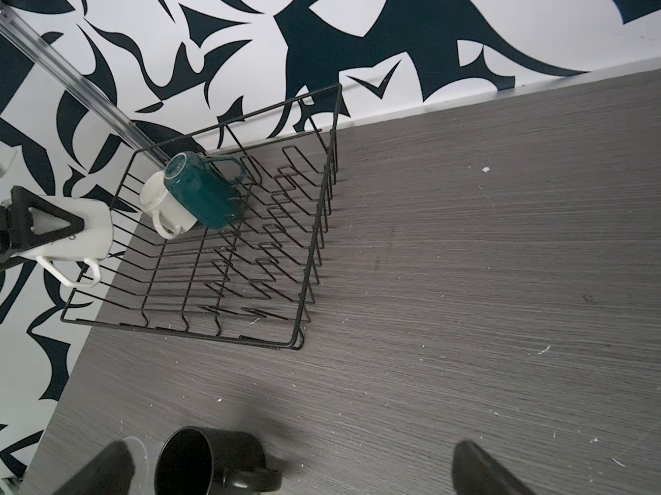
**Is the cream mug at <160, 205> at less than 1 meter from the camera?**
Yep

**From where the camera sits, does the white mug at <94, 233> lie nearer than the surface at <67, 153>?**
Yep

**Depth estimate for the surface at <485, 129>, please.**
About 0.473 meters

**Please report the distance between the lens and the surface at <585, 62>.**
About 0.463 meters

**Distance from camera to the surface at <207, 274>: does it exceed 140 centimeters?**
Nope

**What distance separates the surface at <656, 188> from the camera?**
About 0.361 meters

